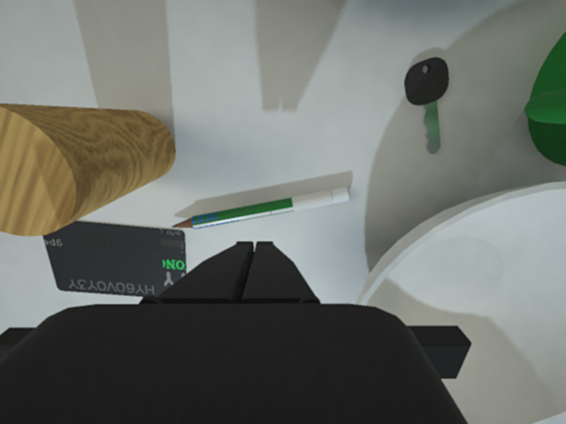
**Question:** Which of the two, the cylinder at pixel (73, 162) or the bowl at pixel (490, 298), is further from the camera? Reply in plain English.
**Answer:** The farther one is the bowl.

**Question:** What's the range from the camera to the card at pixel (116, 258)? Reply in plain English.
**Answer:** Roughly 0.154 m from the viewpoint.

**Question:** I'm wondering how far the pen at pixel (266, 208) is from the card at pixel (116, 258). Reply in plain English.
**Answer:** I'd say 0.104 m.

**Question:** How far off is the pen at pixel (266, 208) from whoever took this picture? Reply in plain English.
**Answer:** About 0.136 m.

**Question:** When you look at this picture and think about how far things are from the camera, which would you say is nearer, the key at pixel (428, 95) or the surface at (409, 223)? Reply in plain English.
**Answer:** Should be the key at pixel (428, 95).

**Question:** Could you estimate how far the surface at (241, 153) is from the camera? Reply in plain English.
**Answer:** Roughly 0.132 m from the viewpoint.

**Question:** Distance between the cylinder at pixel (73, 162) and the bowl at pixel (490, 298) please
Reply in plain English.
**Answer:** The distance is about 0.238 m.

